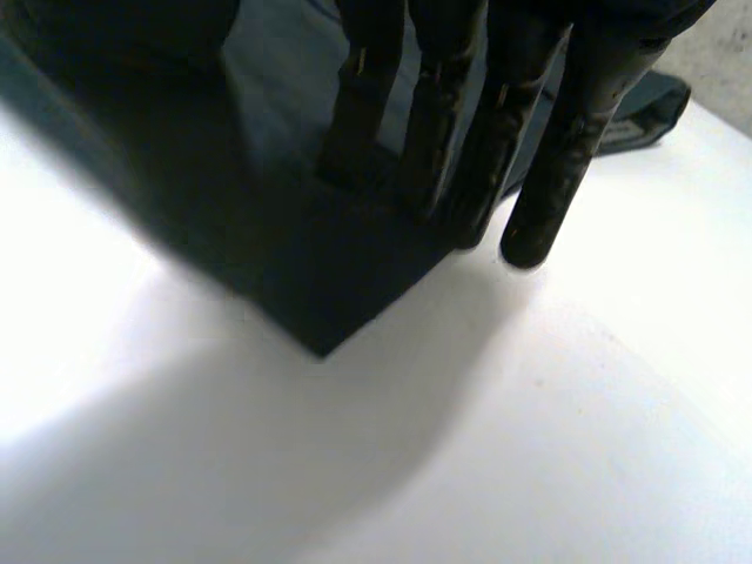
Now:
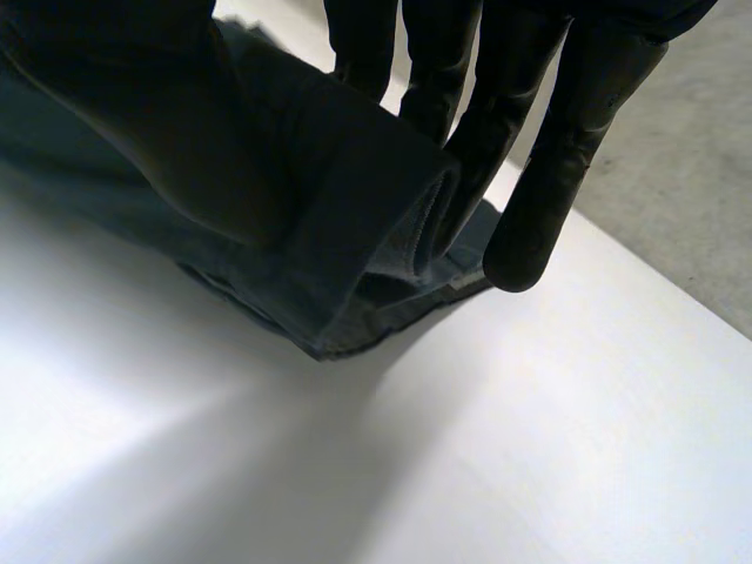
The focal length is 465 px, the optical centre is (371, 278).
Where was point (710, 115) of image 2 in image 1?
out of view
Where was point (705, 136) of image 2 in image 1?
out of view
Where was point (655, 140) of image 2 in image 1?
out of view
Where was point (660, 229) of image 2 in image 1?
out of view
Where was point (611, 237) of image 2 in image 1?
[739, 133]
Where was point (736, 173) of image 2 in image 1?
out of view
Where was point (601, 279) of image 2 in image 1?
[728, 177]
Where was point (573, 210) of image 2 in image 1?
[692, 102]
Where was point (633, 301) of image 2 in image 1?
out of view
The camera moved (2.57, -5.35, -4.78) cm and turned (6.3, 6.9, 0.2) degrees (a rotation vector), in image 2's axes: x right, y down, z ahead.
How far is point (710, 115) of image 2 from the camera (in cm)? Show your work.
In image 1: out of view, so can't triangulate
Depth ≈ 56.8 cm
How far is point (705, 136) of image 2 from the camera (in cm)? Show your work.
In image 1: out of view, so can't triangulate
Depth ≈ 57.6 cm
